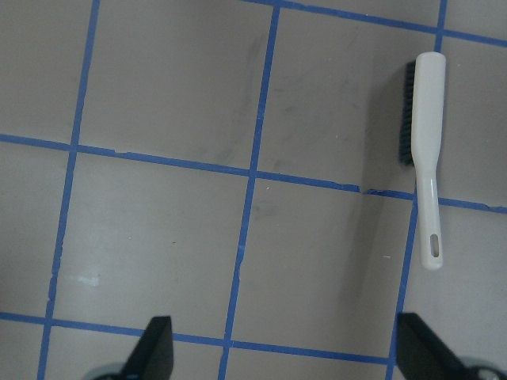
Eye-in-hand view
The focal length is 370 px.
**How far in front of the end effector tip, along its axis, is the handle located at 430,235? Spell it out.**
Eleven inches

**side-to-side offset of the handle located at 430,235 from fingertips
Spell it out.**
Right by eight inches

